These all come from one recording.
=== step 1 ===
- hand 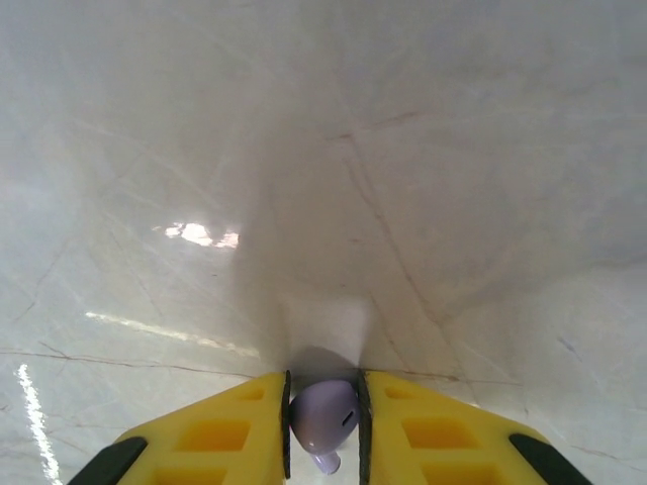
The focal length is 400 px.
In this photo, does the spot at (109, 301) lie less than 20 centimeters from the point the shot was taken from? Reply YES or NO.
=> YES.
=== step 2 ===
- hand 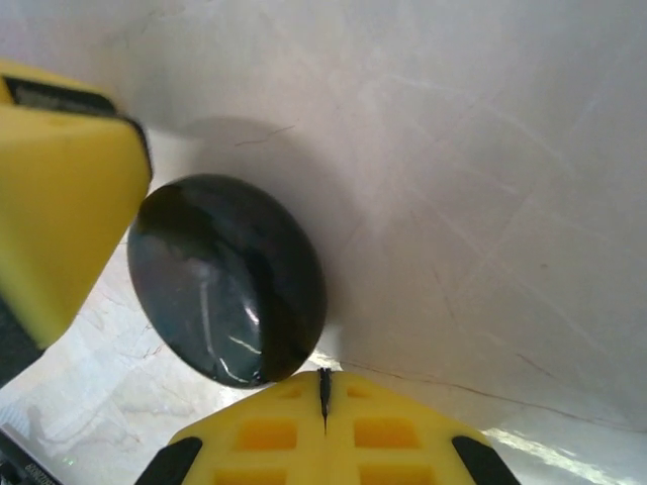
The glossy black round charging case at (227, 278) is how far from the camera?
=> Around 7.2 centimeters.
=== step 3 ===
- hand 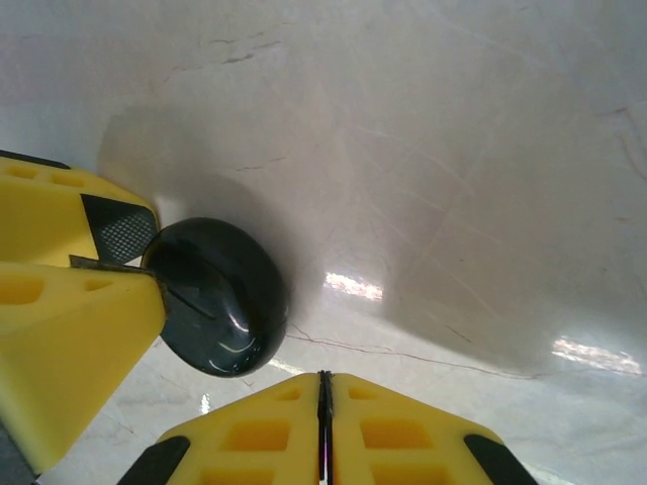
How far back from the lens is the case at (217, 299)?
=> Around 10.3 centimeters.
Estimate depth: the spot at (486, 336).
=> Maybe 9.3 centimeters.
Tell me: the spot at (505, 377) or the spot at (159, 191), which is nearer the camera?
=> The closer one is the spot at (505, 377).
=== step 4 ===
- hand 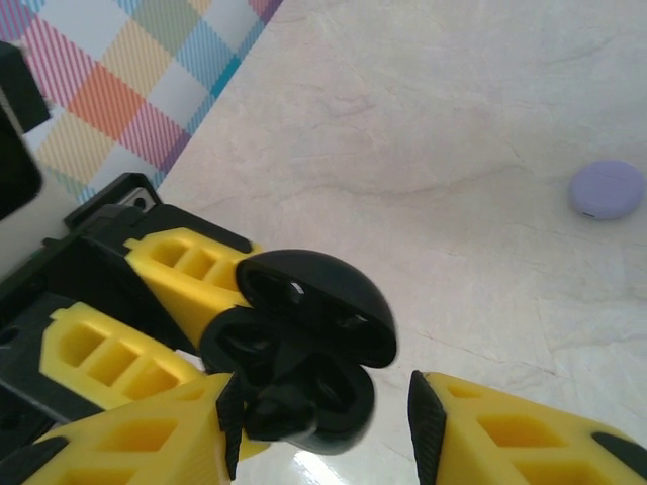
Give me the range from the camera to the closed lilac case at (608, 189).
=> Approximately 30.9 centimeters.
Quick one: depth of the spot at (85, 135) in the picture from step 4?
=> About 62.8 centimeters from the camera.
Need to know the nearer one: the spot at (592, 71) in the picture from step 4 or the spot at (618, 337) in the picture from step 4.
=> That's the spot at (618, 337) in the picture from step 4.
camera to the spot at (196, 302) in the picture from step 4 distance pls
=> About 11.7 centimeters from the camera.
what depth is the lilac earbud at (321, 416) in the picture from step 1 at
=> Roughly 8.5 centimeters.
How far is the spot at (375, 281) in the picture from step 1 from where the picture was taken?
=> The camera is 7.7 centimeters from the spot at (375, 281) in the picture from step 1.
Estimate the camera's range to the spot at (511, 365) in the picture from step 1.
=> About 8.3 centimeters.
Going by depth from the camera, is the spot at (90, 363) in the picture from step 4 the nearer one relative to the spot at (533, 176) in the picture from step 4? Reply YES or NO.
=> YES.
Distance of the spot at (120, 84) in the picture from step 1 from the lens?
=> Roughly 6.5 centimeters from the viewpoint.
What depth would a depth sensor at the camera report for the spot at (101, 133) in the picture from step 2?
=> Around 6.7 centimeters.
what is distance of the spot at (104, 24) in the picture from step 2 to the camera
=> Roughly 9.1 centimeters from the viewpoint.
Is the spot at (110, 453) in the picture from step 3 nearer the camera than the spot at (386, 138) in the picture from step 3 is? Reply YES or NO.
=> NO.
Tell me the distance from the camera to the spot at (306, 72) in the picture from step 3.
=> It's about 9.0 centimeters away.
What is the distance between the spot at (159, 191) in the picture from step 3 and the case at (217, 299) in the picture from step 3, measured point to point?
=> 4.9 centimeters
